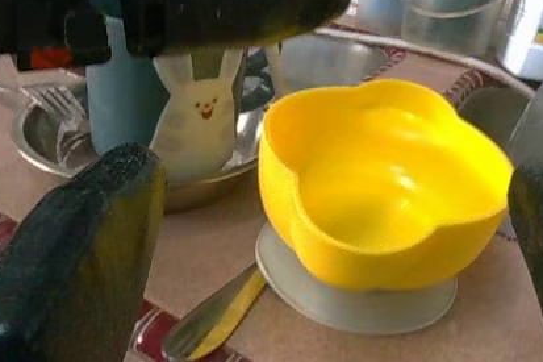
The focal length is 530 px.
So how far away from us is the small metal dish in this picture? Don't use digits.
Twenty-six centimetres.
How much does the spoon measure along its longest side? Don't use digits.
Five centimetres.
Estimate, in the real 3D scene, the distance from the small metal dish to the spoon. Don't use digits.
Seven centimetres.
